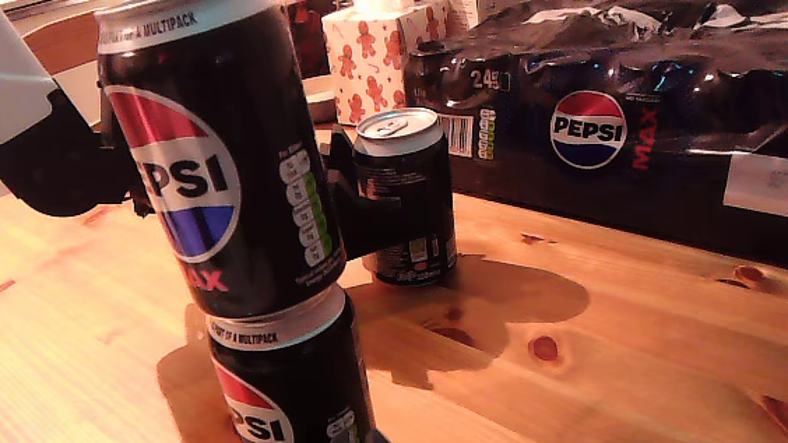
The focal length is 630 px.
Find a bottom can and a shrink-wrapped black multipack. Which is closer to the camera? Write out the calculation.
Bottom can: pixel (287, 404), depth ≈ 26.4 cm
Shrink-wrapped black multipack: pixel (621, 118), depth ≈ 44.0 cm
Depths: 26.4 < 44.0
Answer: bottom can
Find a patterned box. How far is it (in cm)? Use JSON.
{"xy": [376, 49], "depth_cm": 70.1}
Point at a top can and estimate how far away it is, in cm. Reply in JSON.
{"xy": [222, 161], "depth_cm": 20.4}
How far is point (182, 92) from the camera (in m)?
0.191
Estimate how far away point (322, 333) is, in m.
0.253
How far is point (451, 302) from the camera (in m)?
0.438
